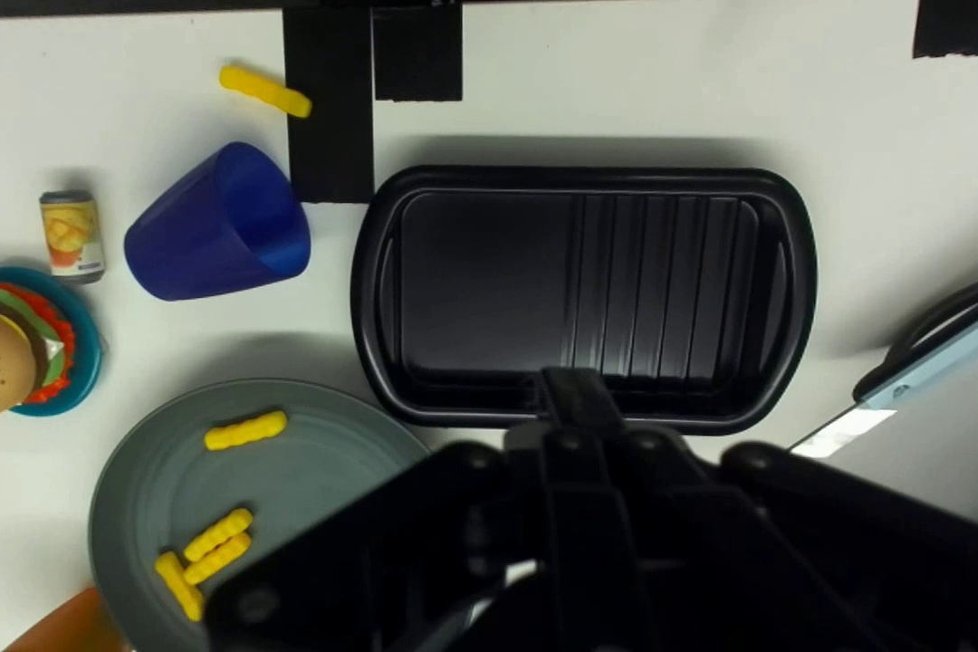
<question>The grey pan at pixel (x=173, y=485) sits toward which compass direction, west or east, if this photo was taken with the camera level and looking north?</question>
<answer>west</answer>
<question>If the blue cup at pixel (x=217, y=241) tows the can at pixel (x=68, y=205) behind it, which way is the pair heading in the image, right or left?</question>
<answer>right</answer>
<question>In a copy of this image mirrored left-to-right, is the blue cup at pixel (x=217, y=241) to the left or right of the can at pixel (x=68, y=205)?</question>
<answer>left</answer>
